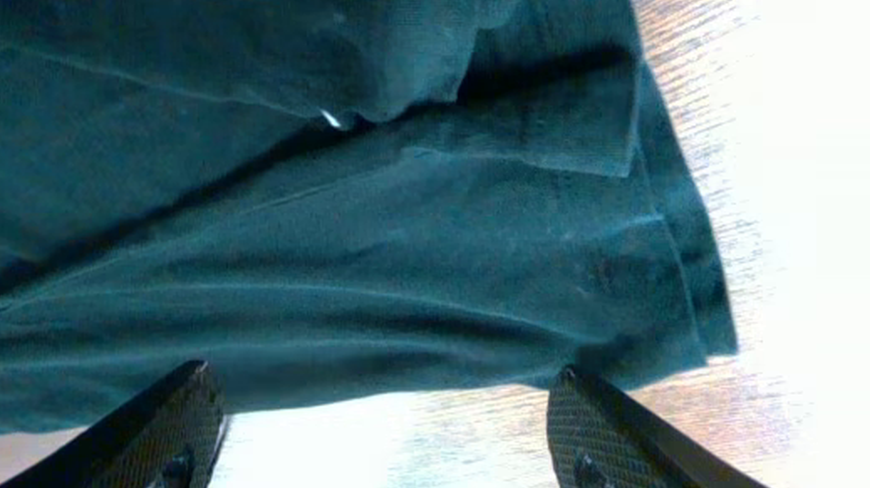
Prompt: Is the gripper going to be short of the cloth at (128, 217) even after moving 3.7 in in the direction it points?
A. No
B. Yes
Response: B.

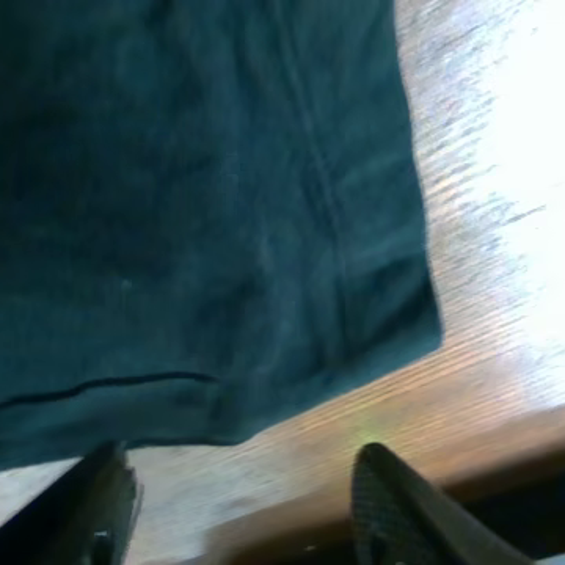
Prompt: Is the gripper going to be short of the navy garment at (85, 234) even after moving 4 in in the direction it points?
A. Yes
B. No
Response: B.

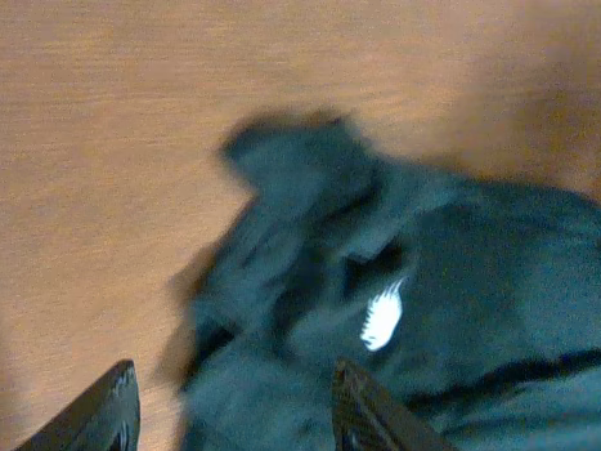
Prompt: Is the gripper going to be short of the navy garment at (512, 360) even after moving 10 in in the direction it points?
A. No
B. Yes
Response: A.

